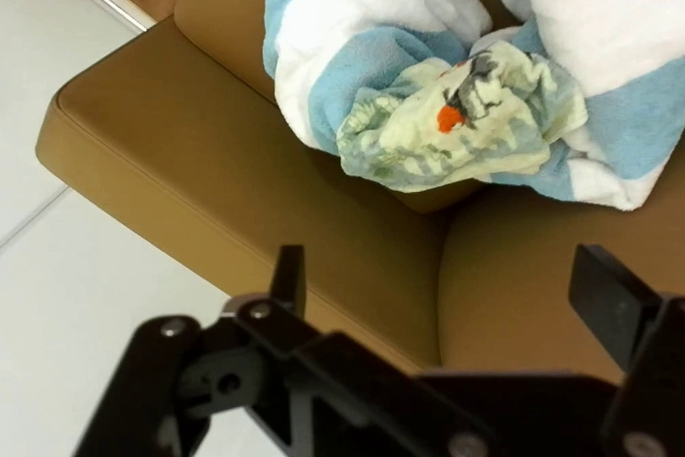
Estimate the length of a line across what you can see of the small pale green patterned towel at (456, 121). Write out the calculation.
Physical size ≈ 20.9 cm
Opposite edges: (338, 149), (580, 92)
Size in the image = √((580 - 338)² + (149 - 92)²) = 249 px
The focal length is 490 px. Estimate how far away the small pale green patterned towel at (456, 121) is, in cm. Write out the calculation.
Depth = focal length · physical size / size in the image = 490 · 20.9 / 249 = 41.1 cm
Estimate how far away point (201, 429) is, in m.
0.111
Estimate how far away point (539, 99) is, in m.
0.413
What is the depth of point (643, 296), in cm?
12.7
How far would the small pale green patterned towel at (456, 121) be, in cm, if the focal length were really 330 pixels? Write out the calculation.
Depth = focal length · physical size / size in the image = 330 · 20.9 / 249 = 27.7 cm
